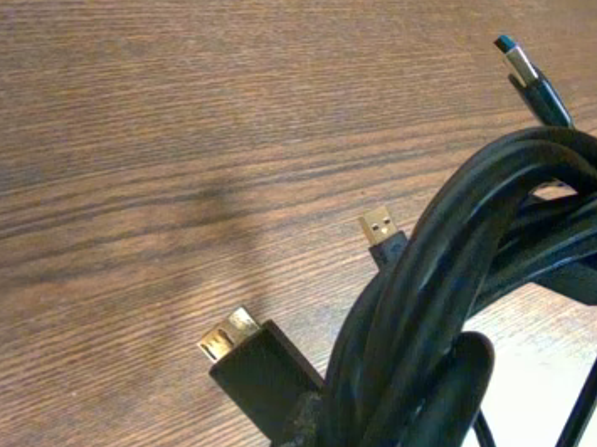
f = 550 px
> Compute the depth of the spot at pixel <520, 377> in camera coordinates. In cm, please. Digits only.
30.1
> What's the camera's distance to the spot at pixel <190, 242> (cm)? Digits only.
23.6
> Compute the depth of the spot at pixel <206, 195> in camera coordinates. In cm, please. Digits only.
24.3
> Along the viewing direction, how far away is the spot at pixel <111, 185> (cm)? Digits only.
22.7
